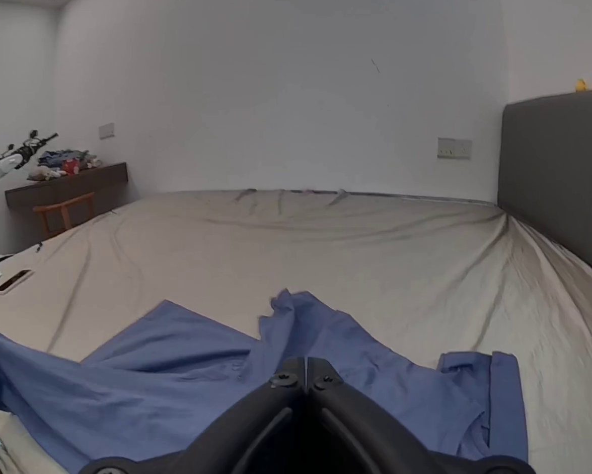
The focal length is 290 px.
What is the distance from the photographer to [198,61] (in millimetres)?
1359

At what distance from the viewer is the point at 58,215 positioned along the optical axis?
1290 mm

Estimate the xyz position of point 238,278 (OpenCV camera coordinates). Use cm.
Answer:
(-12.4, 9.0, 60.8)

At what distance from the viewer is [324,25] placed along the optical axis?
3.768ft

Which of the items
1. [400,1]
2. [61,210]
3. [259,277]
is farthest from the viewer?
[61,210]

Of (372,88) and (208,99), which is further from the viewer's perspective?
(208,99)

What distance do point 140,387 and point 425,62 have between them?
4.975 feet

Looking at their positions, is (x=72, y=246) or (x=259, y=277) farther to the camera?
(x=72, y=246)

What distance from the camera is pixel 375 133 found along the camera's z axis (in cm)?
127.4

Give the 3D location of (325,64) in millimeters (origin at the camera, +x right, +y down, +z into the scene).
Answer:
(138, -833, 1218)

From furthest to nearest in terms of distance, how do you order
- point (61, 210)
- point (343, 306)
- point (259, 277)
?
point (61, 210) > point (259, 277) > point (343, 306)

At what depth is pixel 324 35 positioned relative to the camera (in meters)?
1.166

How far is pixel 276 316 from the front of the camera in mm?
452

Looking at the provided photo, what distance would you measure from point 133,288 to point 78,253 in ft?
1.395

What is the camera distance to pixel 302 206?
1152mm

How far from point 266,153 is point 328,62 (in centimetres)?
56.4

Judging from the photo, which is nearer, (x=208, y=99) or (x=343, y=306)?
(x=343, y=306)

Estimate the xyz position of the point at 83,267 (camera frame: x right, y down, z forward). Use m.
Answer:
(-0.613, 0.086, 0.675)

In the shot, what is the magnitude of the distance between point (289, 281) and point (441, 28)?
53.31 inches

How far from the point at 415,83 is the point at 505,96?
18.25 inches

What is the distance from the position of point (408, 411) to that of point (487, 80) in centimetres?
143.9

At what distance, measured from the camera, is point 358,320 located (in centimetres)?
45.4

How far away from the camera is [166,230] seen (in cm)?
95.0
